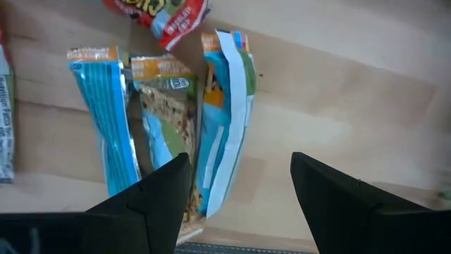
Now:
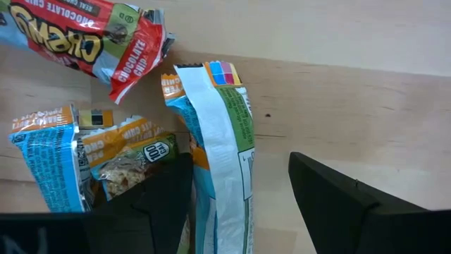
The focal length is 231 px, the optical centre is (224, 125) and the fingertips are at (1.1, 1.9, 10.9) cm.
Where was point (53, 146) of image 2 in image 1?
[106, 76]
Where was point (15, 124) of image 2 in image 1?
[69, 55]
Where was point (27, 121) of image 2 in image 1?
[80, 53]
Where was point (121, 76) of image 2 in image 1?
[169, 30]
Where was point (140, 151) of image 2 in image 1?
[167, 79]
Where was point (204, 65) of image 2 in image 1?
[230, 32]
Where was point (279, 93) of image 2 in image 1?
[270, 60]
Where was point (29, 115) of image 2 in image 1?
[81, 49]
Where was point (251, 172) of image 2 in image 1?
[251, 111]
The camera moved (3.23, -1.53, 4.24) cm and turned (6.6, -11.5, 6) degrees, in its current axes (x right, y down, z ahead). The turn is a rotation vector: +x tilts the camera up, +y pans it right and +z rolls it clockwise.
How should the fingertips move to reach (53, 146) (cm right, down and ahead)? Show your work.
Match in image 1: (106, 76)
Lens distortion: small
Corrected for the turn = (106, 76) rotated by (-6.6, 11.5, -6) degrees = (158, 115)
Disparity in x = 158 − 53 = 105 px
Pixels from centre = 158 − 224 = -66 px
Depth = (focal length × move right − pixels from centre × move ahead) / disparity = (231 × 3.23 − (-66) × 4.24) / 105 = (746.13 − (-279.84)) / 105 = 1025.97 / 105 = 9.8 cm
Right of the camera = (x − centre x) × depth / focal length = (53 − 224) × 9.8 / 231 = -7.3 cm
Down from the camera = (y − centre y) × depth / focal length = (146 − 125) × 9.8 / 231 = 0.9 cm
From the fingertips = (right, down, depth) − fingertips = (-7.3, 0.9, 9.8) − (1.1, 1.9, 10.9) = (-8.4, -1.0, -1.1) cm
If I closed now, would that point be between the fingertips? no
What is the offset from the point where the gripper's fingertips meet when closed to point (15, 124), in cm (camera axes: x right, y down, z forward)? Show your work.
Match in image 1: (69, 55)
Lens distortion: small
Corrected for the turn = (69, 55) rotated by (-6.6, 11.5, -6) degrees = (127, 101)
Disparity in x = 127 − 15 = 112 px
Pixels from centre = 127 − 224 = -97 px
Depth = (focal length × move right − pixels from centre × move ahead) / disparity = (231 × 3.23 − (-97) × 4.24) / 112 = (746.13 − (-411.28)) / 112 = 1157.41 / 112 = 10.3 cm
Right of the camera ≈ -9.5 cm
Down from the camera ≈ -0.1 cm
From the fingertips = (right, down, depth) − fingertips = (-9.5, -0.1, 10.3) − (1.1, 1.9, 10.9) = (-10.6, -2.0, -0.6) cm
If I closed now, would that point be between the fingertips? no
